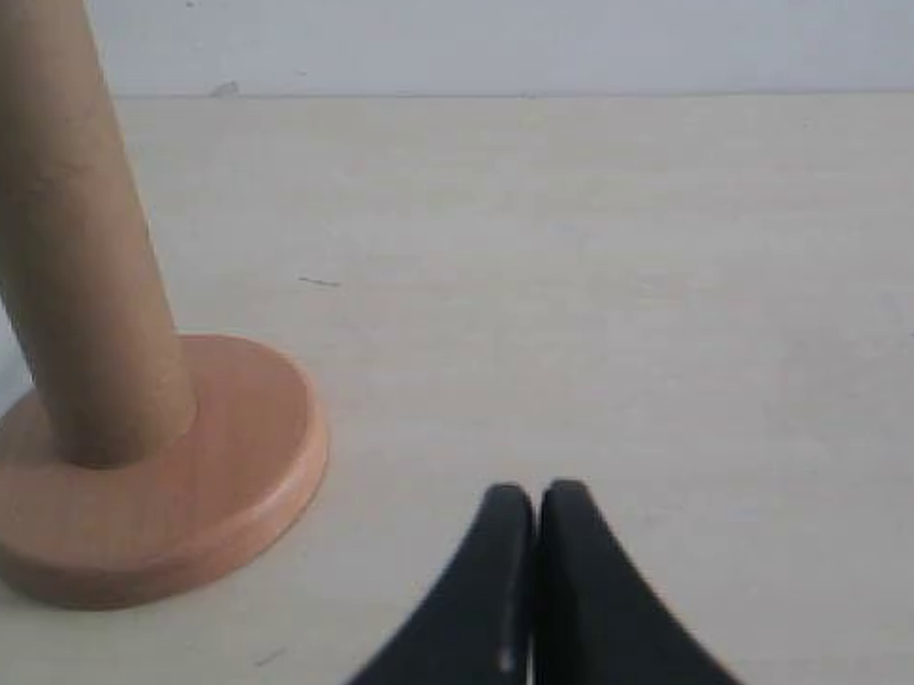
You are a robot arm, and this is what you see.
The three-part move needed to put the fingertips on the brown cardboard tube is 13.9 cm to the left, 2.0 cm up and 15.9 cm forward.
